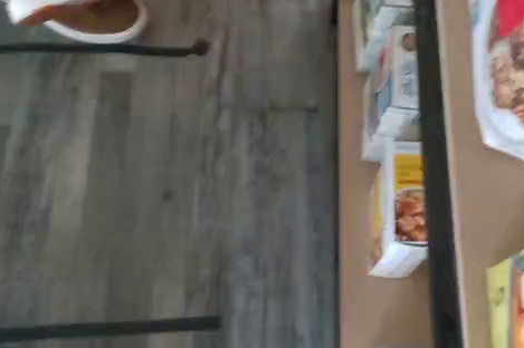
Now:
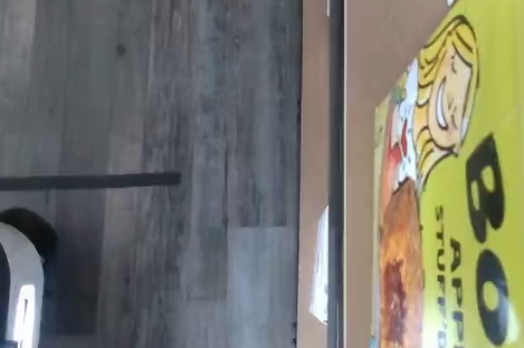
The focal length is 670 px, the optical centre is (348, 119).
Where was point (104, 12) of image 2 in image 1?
[152, 160]
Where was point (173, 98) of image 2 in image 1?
[215, 241]
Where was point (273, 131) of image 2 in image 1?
[311, 271]
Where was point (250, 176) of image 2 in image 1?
[290, 318]
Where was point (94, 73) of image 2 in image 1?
[141, 218]
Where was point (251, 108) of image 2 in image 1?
[290, 250]
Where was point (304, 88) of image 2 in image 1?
[342, 230]
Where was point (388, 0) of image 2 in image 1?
[487, 177]
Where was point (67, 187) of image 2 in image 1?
[111, 333]
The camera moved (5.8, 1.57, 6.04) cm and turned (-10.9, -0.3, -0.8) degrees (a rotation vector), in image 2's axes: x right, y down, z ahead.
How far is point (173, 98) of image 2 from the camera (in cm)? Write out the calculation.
Match in image 1: (215, 241)
Lens distortion: small
Corrected for the turn = (215, 241) rotated by (10.9, 0.3, 0.8) degrees = (220, 110)
Parallax in x = 220 - 173 = 47 px
Pixels from centre = 220 - 348 = -128 px
Depth = (focal length · move right - pixels from centre · move ahead) / parallax = (670 · 5.8 - (-128) · 6.04) / 47 = (3886 - (-773.12)) / 47 = 4659.12 / 47 = 99.1 cm
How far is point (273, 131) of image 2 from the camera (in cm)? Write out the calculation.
Match in image 1: (311, 271)
Lens distortion: small
Corrected for the turn = (311, 271) rotated by (10.9, 0.3, 0.8) degrees = (314, 141)
Parallax in x = 314 - 273 = 41 px
Pixels from centre = 314 - 348 = -34 px
Depth = (focal length · move right - pixels from centre · move ahead) / parallax = (670 · 5.8 - (-34) · 6.04) / 41 = (3886 - (-205.36)) / 41 = 4091.36 / 41 = 99.8 cm
